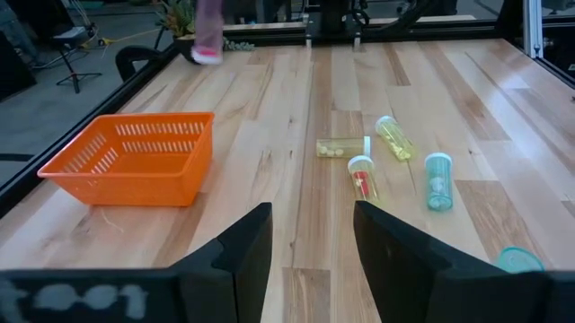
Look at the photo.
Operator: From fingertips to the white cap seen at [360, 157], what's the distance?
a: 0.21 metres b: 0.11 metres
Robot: a
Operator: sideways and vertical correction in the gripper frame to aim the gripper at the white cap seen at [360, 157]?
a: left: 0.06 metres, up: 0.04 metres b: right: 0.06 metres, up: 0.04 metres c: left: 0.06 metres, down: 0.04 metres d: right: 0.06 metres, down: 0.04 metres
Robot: d
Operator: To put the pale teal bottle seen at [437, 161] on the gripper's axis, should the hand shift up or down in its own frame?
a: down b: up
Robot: a
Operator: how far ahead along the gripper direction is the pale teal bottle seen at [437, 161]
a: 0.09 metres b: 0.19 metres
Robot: b
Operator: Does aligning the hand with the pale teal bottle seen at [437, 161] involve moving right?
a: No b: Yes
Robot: b
